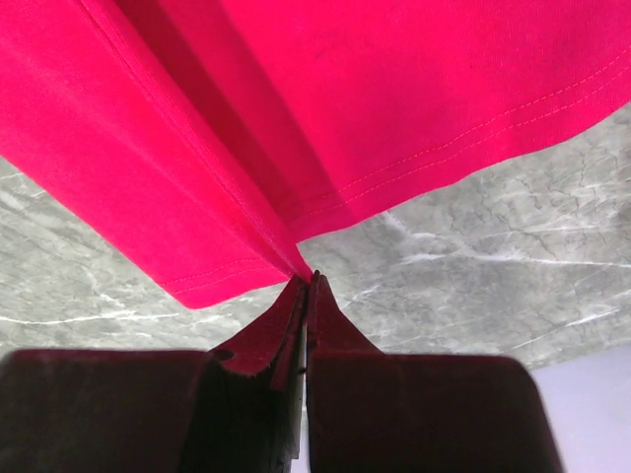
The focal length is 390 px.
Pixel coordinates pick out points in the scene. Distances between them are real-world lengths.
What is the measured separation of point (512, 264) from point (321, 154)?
12.8 centimetres

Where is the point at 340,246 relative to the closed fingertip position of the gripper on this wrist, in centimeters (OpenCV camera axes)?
(1.4, -1.3, 3.6)

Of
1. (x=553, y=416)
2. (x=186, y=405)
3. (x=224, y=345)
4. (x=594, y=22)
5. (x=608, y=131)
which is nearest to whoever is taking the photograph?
(x=186, y=405)

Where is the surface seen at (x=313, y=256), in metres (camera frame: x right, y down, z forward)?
(-0.005, 0.011, 0.188)

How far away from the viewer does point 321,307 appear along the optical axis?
4.19 inches

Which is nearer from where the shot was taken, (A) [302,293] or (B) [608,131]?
(A) [302,293]

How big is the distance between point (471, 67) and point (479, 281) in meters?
0.128

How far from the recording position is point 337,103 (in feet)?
0.421

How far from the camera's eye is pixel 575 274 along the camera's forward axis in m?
0.217

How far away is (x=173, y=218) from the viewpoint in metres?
0.161

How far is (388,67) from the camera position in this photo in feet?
0.396

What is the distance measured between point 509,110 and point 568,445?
0.916ft

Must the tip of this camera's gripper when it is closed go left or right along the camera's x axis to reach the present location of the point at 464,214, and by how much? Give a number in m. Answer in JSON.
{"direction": "right", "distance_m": 0.070}

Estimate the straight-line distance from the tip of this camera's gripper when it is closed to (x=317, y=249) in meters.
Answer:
0.038

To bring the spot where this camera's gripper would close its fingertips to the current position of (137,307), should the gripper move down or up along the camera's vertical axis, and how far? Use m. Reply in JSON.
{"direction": "down", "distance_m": 0.021}

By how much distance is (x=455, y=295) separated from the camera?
0.724 feet

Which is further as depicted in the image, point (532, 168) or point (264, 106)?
point (532, 168)

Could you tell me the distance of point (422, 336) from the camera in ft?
0.821

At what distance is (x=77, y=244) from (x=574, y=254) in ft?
0.804

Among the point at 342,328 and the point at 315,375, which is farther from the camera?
the point at 342,328

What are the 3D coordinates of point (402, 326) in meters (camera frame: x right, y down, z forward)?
(0.049, 0.057, 0.239)

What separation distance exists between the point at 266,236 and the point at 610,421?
30.3 centimetres

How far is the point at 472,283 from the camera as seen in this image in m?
0.214

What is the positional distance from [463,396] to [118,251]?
7.01 inches

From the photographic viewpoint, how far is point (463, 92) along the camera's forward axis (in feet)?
0.420

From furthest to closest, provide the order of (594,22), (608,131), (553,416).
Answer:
(553,416) > (608,131) > (594,22)

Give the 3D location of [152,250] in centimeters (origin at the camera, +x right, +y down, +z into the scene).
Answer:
(-7.6, 0.7, 17.2)
